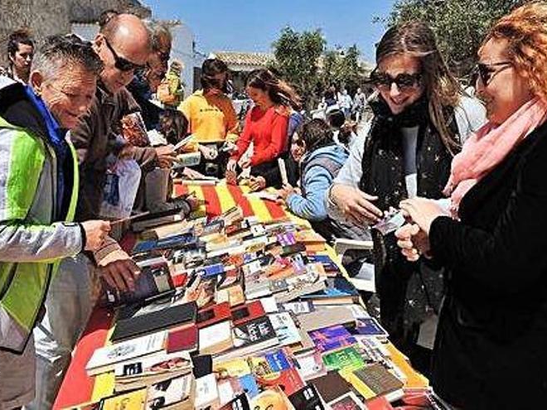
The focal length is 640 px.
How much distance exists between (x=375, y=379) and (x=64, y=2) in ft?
84.3

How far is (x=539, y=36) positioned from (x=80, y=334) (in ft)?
5.45

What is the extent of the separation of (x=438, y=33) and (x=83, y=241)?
54.6 ft

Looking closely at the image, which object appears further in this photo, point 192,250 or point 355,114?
point 355,114

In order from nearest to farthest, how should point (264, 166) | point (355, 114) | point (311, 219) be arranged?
point (311, 219), point (264, 166), point (355, 114)

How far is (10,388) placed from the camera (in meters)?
1.84

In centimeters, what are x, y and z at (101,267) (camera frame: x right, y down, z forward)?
(-57, 21, 213)

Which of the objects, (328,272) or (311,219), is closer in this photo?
(328,272)

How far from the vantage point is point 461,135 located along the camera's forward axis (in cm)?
208

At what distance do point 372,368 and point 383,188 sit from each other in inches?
28.0

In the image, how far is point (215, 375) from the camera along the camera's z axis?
5.10 feet

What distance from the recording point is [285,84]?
5101 millimetres

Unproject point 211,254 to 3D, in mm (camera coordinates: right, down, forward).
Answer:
(-253, 204, 2620)

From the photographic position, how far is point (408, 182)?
211 centimetres

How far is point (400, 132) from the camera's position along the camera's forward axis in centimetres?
214

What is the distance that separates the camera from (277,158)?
15.9ft

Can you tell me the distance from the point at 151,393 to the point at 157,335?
37cm

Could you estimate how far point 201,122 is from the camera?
5496 mm

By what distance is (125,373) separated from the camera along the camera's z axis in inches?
61.9

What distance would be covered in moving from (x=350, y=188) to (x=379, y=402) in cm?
84

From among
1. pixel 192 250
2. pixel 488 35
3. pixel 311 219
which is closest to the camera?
pixel 488 35

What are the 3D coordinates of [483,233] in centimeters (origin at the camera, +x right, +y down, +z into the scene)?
(44, 6, 134)

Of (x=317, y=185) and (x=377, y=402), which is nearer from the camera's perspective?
(x=377, y=402)
